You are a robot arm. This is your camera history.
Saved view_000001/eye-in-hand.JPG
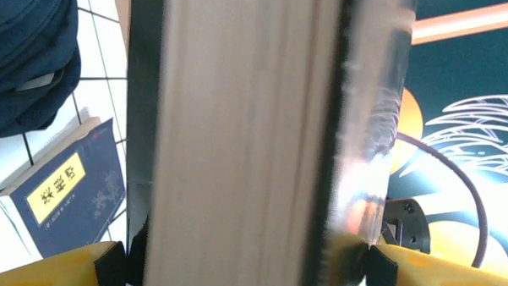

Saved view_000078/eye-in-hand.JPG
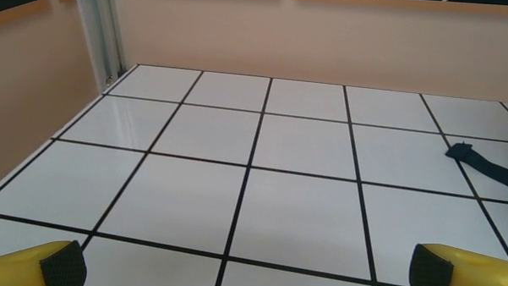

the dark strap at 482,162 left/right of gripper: Right
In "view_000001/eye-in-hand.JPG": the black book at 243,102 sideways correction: Left: 0.1 cm
